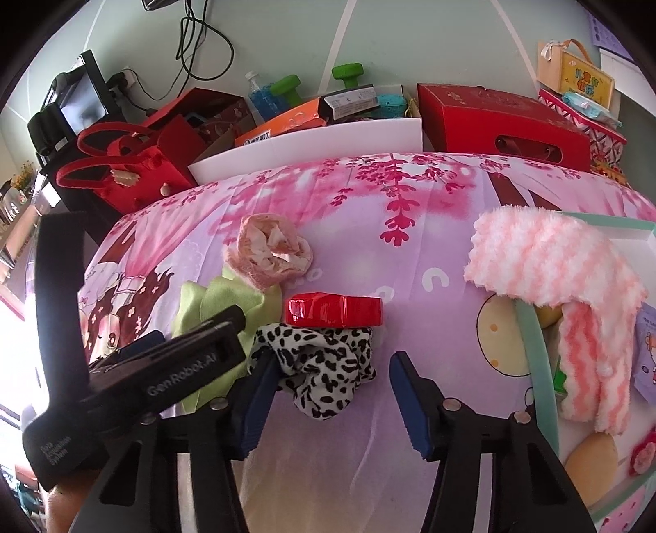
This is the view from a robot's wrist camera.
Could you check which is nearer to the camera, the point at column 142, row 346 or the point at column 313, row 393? point at column 313, row 393
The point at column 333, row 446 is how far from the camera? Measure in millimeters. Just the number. 124
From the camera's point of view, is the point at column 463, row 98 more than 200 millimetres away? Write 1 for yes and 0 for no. 1
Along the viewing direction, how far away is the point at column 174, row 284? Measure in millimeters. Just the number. 236
